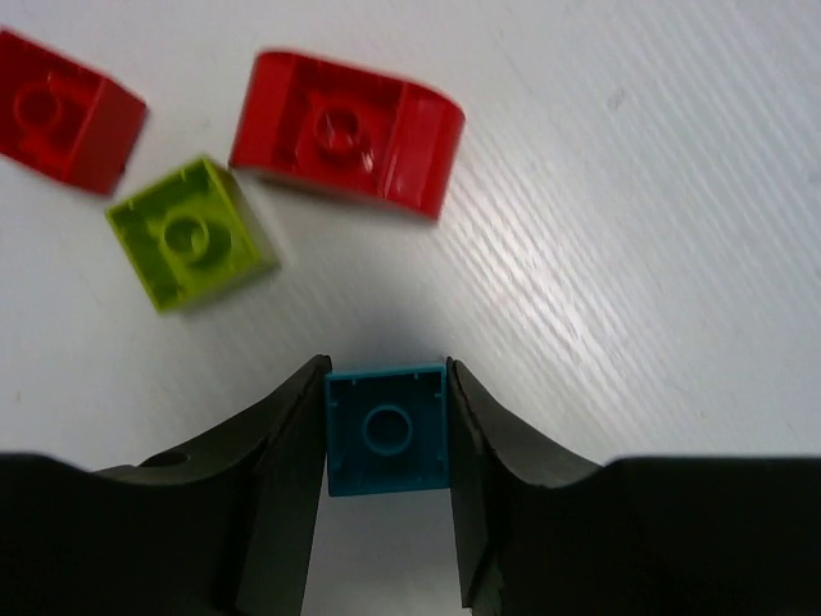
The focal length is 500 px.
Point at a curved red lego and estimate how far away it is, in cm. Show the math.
Position in the image: (326, 125)
Edges: (245, 105), (454, 159)
Apparent size = √((454 - 245)² + (159 - 105)²) = 216 px
True size ≈ 5.7 cm
Distance = focal length × true size / apparent size = 500 × 5.7 / 216 = 13.2 cm
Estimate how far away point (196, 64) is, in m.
0.15
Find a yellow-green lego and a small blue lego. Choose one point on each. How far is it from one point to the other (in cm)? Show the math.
Yellow-green lego: pixel (189, 236), depth ≈ 13.5 cm
Small blue lego: pixel (386, 413), depth ≈ 13.0 cm
Gap across the image ≈ 7.1 cm
Depth gap = 13.5 - 13.0 = 0.5 cm
Distance = √(gap across the image² + depth gap²) = √(7.1² + 0.5²) = 7.1 cm
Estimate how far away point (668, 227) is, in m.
0.15
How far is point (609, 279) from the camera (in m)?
0.15
